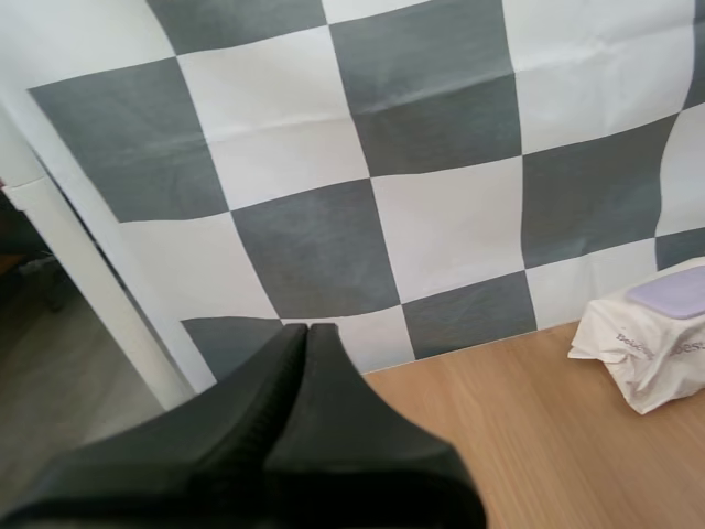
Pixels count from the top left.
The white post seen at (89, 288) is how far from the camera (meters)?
The depth is 0.487 m.
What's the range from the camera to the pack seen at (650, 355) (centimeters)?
About 40.7 cm from the camera.
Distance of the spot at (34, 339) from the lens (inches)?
Approximately 81.8 in.
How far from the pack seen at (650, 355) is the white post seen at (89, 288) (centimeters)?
The distance is about 59.7 cm.
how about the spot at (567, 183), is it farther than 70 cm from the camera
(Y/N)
N.
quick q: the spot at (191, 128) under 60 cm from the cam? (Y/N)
Y.
